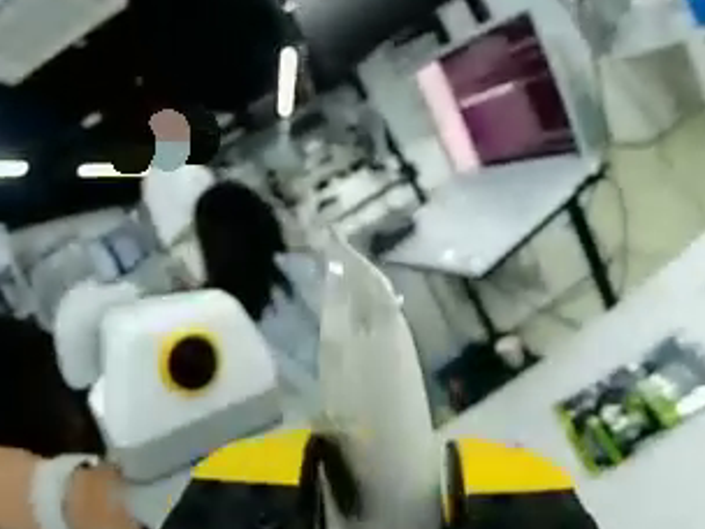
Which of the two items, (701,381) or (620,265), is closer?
(701,381)

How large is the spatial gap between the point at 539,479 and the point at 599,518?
293 mm

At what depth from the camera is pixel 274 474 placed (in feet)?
0.29

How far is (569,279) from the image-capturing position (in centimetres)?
200.2

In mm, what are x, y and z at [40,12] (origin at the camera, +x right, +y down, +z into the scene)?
(-1622, -1207, 1881)

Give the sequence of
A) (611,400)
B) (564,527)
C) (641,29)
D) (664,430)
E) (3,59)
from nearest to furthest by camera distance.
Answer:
(564,527), (664,430), (611,400), (3,59), (641,29)

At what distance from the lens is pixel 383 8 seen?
26.98 inches

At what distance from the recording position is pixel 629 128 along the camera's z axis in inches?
122.31

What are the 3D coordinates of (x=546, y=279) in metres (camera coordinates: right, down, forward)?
(0.818, 0.076, 1.975)

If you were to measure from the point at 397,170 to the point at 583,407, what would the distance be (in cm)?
116.4

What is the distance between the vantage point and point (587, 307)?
1.79 m

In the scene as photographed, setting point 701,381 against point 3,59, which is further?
point 3,59

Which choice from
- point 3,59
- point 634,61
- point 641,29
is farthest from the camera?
point 634,61

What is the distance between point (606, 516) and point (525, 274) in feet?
6.14

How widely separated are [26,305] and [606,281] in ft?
16.20

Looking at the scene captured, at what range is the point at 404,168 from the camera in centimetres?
151.0

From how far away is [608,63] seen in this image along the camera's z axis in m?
2.98

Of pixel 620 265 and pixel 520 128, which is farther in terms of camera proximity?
pixel 620 265

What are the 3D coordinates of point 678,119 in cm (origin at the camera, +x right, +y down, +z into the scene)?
(241.2, -102.4, 294.6)

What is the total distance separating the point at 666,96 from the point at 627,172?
2.543 ft

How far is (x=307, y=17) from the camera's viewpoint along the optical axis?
0.87 m

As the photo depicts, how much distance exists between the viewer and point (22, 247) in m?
4.36

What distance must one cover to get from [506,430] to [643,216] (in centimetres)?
222.9
